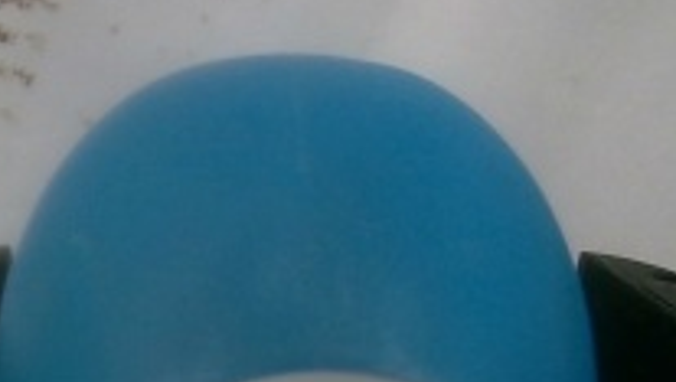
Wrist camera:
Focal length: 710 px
Tell me if point x=50, y=96 is nearer to the camera than 10 cm. True or false? -> False
Can you tell if point x=661, y=31 is more than 12 cm away from the camera? True or false? -> True
How far is point x=4, y=89 from me, looking through this camera? Tell me briefly. -> 19.9 cm.
What's the 3D distance point x=4, y=89 to point x=661, y=31? Tell me briefly. -> About 19.1 cm, straight-line.
Depth to point x=351, y=60, please. Tell me briefly. -> Depth: 20.8 cm.
Compute the depth of point x=556, y=79 in camera coordinates. Tell me briefly. -> That's 22.4 cm.
